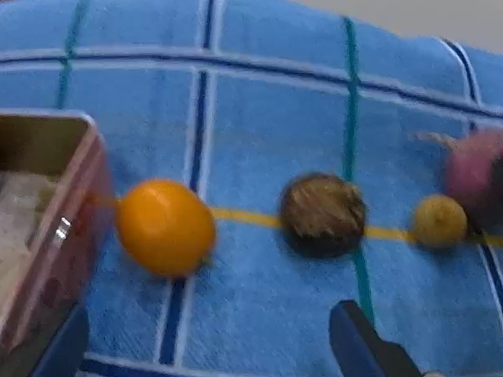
Query: From where this photo was taken, how far away is the orange? A rough figure will do. Spell it out.
Result: Fourteen centimetres.
Query: Would you mind estimating how wide the orange is? A rough figure will do. Spell it out.
Result: Three centimetres.
Query: Of the dark brown rough ball and the open pink tin, which lies nearer to the camera?
Result: The open pink tin.
Query: Distance between the small yellowish fruit at (441, 220) and the open pink tin at (69, 242) please
A rough figure will do. Spell it out.
Result: Sixteen centimetres.
